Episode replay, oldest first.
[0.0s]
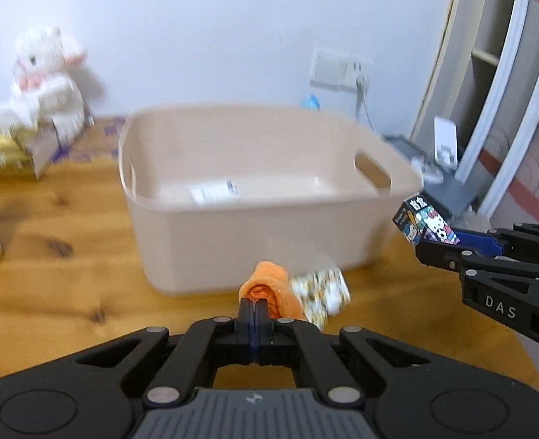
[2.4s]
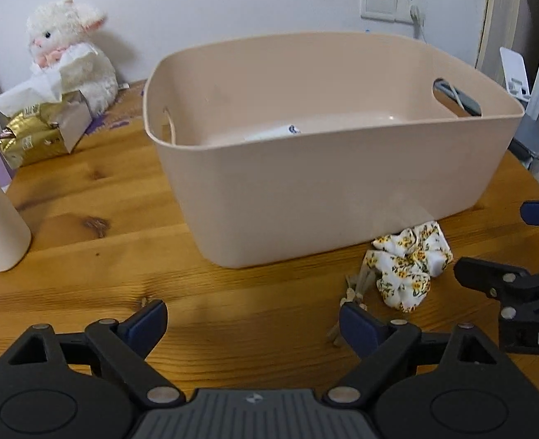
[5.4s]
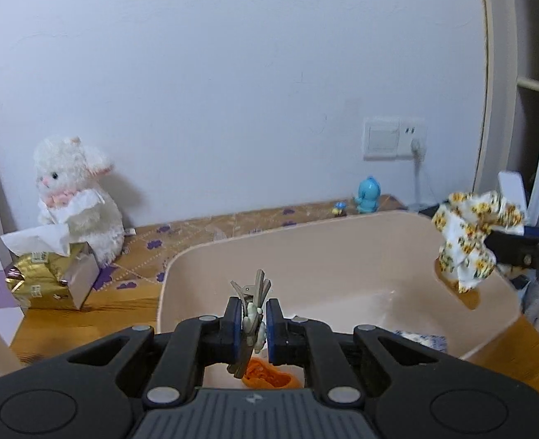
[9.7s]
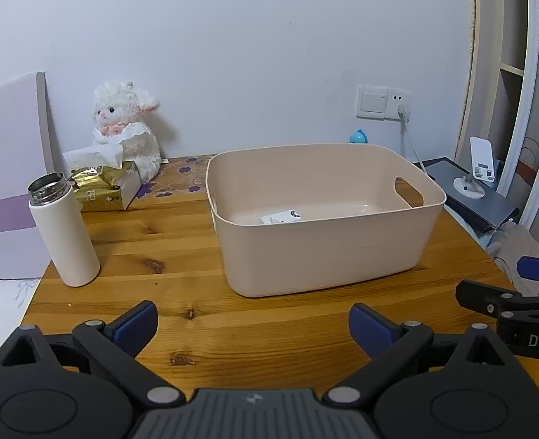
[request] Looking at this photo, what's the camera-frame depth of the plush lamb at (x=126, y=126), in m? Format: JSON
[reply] {"answer_m": 0.569}
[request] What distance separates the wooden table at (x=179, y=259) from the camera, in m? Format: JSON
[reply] {"answer_m": 0.429}
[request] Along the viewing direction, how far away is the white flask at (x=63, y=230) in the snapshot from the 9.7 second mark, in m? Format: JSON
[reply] {"answer_m": 0.322}
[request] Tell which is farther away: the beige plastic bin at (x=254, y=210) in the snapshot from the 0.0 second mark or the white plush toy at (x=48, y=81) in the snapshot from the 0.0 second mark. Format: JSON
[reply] {"answer": "white plush toy"}
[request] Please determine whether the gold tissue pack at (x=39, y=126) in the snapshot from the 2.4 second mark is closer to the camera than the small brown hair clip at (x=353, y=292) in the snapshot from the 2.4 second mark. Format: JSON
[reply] {"answer": false}
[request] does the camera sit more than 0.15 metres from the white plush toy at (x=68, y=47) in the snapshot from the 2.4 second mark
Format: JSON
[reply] {"answer": true}
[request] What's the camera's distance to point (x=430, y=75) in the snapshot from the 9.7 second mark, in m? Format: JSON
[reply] {"answer_m": 0.728}
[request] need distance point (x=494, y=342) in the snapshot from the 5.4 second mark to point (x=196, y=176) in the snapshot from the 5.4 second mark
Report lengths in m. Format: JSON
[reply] {"answer_m": 0.542}
